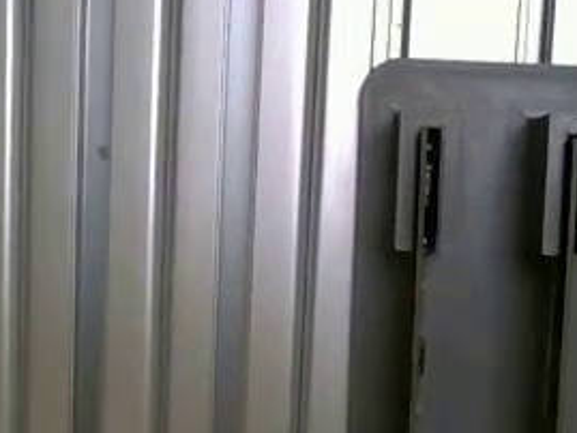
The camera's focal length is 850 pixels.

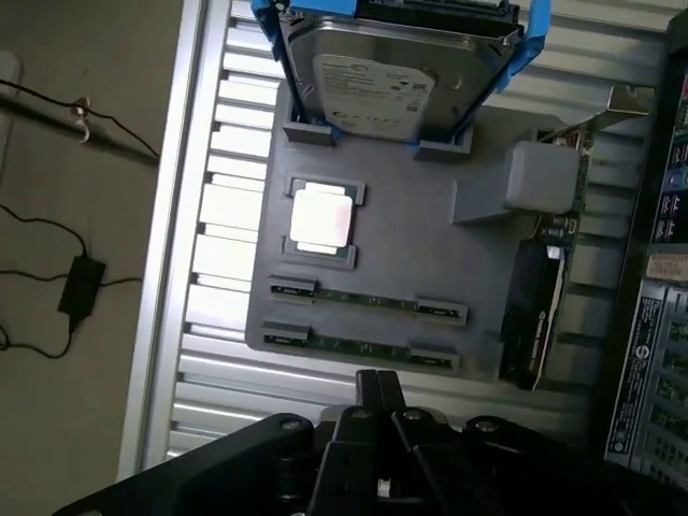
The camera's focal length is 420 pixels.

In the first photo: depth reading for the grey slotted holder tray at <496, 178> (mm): 226
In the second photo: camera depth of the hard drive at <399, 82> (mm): 213
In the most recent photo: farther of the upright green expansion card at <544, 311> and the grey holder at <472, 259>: grey holder
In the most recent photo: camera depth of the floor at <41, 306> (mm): 1205
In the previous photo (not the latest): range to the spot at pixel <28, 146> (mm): 242
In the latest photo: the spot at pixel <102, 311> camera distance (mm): 1200
